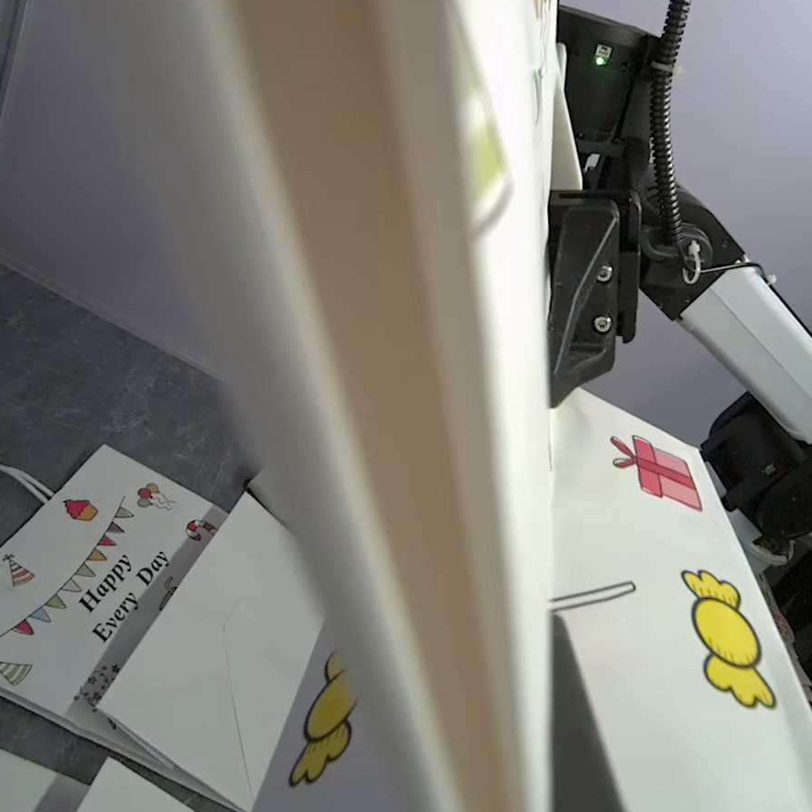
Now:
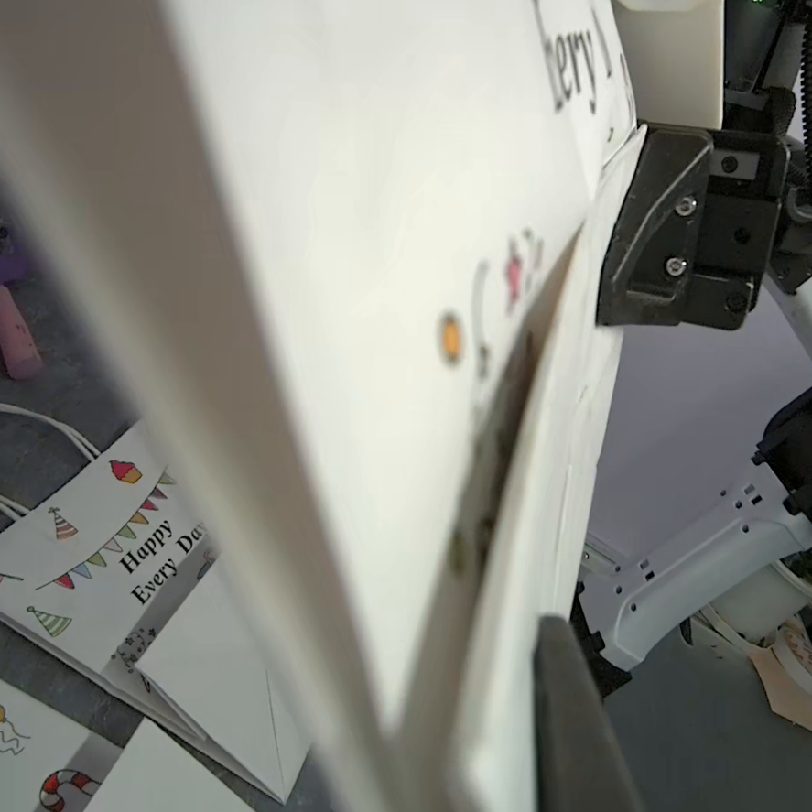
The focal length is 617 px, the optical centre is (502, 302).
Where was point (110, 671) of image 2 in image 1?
[73, 712]
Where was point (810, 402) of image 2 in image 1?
[746, 404]
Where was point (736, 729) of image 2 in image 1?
hidden
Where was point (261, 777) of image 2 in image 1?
[229, 797]
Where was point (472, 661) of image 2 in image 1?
moved
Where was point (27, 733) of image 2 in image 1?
out of view
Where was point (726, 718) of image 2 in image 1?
hidden
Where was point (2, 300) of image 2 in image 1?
out of view
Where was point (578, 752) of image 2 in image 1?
on the gripper
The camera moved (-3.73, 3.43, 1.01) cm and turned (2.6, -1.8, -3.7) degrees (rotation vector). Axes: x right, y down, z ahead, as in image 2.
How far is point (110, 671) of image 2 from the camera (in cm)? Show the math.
Same point in image 1: (73, 712)
Lens distortion: small, but non-square pixels can throw off triangulation
Depth by eye ≈ 42.1 cm
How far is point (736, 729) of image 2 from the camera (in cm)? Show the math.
Same point in image 1: hidden, so can't triangulate
Depth by eye ≈ 74.9 cm
